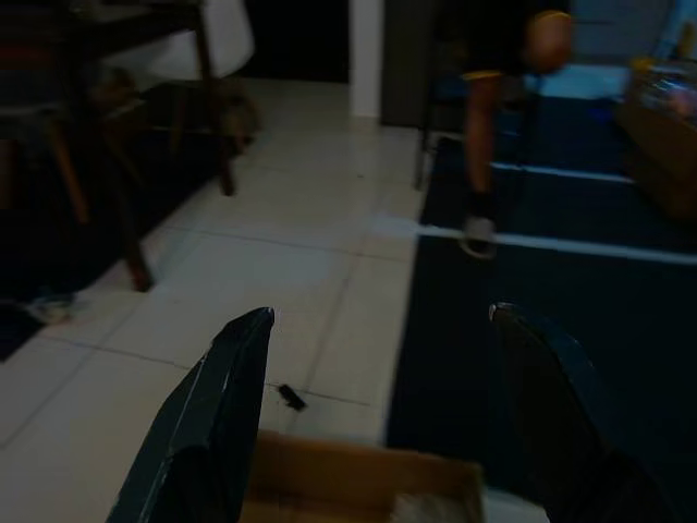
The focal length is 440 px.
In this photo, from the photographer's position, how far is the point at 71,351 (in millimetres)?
1069

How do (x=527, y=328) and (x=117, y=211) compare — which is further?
(x=117, y=211)

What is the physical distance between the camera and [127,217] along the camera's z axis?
1109 millimetres

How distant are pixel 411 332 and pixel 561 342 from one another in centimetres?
103.1

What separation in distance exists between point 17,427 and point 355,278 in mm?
838

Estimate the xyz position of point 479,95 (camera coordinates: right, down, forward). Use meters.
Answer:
(0.392, -0.498, 1.308)

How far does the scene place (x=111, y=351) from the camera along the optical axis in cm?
106.8

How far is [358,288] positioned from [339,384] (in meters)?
0.321

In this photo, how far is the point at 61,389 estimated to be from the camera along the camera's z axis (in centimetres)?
98.5

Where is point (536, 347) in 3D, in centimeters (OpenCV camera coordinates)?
(3.7, 1.6, 8.6)

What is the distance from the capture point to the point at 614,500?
0.224ft

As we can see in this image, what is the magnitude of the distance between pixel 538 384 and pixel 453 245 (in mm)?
1324

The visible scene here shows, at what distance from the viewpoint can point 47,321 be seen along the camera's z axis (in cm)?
113.0

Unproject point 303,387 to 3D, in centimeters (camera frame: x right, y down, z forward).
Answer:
(-10.0, 27.8, 98.5)

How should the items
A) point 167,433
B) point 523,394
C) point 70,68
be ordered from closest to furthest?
point 167,433 < point 523,394 < point 70,68

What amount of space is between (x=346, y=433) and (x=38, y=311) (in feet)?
2.712

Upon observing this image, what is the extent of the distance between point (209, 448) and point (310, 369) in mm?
972

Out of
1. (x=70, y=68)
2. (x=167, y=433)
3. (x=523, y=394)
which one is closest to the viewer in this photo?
(x=167, y=433)

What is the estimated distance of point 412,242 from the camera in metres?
1.393

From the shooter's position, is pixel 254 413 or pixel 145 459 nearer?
pixel 145 459

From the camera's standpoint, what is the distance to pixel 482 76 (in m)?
1.286

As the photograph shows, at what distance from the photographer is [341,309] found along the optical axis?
3.825ft

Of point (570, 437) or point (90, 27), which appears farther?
point (90, 27)
